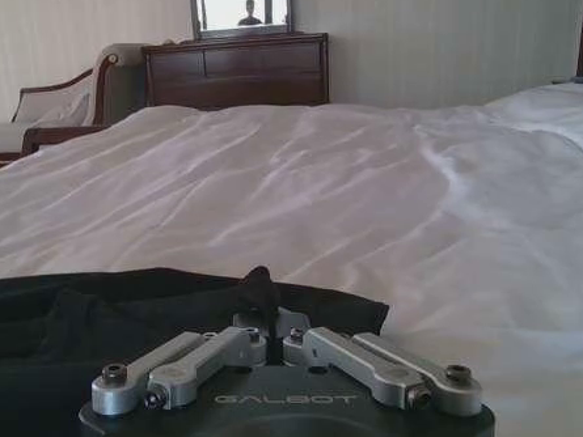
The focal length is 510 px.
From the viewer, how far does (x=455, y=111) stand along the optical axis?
5.133ft

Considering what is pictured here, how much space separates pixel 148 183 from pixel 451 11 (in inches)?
121.83

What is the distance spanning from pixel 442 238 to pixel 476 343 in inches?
8.10

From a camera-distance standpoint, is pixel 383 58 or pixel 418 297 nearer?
pixel 418 297

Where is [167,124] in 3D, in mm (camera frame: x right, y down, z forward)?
(-357, -268, 1439)

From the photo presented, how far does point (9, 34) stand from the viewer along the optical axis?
11.800 feet

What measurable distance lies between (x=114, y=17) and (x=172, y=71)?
2.630 ft

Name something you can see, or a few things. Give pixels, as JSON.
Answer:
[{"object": "shirt", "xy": [26, 346]}]

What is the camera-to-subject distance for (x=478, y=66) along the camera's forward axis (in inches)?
135.11

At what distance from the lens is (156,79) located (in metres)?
3.176

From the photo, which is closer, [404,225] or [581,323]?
[581,323]

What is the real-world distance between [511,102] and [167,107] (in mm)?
1041

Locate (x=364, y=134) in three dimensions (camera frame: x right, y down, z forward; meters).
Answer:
(0.163, -0.191, 1.176)

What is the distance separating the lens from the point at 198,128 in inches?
51.56

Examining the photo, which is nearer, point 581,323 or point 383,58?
point 581,323

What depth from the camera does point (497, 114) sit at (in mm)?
1402

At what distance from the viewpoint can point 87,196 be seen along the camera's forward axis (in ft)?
2.514

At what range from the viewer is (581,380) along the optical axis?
35.1 centimetres
